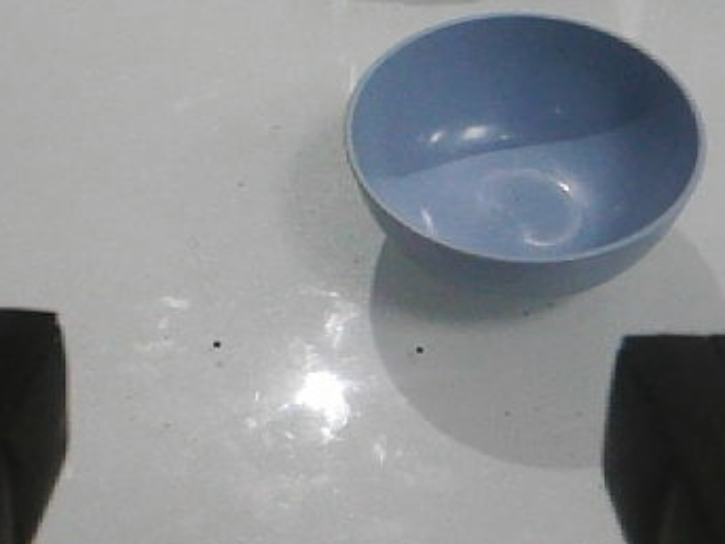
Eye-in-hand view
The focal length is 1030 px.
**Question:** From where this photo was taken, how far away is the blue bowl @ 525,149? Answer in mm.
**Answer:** 452 millimetres

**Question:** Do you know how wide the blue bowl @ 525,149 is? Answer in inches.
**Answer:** 5.1 inches

